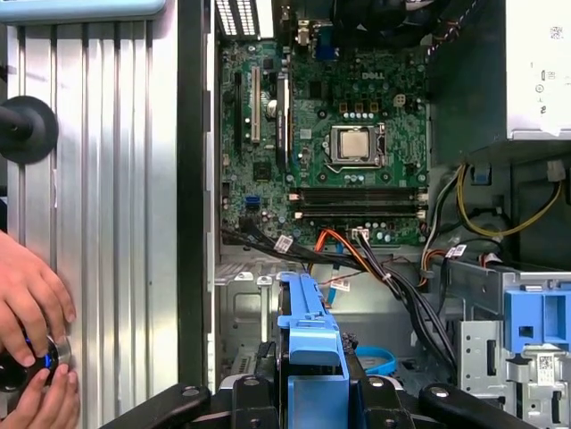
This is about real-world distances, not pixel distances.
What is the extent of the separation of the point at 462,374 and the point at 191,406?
0.247 meters

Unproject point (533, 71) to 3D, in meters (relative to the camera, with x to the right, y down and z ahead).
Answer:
(0.198, -0.117, 0.278)

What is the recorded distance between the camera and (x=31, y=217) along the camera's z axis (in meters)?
0.437

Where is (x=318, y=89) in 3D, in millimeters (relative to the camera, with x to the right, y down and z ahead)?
(41, -153, 418)

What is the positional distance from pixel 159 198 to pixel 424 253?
32.3 cm

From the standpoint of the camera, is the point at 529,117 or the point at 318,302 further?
the point at 529,117

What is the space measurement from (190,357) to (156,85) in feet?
1.089

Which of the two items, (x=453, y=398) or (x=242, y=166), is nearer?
(x=453, y=398)

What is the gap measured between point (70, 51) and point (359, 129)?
1.220 feet

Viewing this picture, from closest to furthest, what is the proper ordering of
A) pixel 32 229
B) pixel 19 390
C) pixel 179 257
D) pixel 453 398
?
pixel 453 398 < pixel 179 257 < pixel 19 390 < pixel 32 229

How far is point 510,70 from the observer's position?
278 mm

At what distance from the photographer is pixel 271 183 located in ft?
1.368

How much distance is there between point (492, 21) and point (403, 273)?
0.266m

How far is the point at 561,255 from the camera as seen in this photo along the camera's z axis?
348 millimetres

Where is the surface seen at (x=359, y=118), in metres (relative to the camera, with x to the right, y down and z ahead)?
(0.089, -0.119, 0.417)

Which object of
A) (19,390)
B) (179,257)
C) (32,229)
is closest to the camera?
(179,257)

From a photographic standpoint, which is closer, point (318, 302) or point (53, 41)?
point (318, 302)

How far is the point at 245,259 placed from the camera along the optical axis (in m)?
0.426

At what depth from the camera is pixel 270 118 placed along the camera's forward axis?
1.360ft

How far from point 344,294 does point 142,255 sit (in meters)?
0.255

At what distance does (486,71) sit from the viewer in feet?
1.006

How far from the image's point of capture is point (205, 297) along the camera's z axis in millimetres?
266

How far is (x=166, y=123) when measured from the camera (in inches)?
17.14
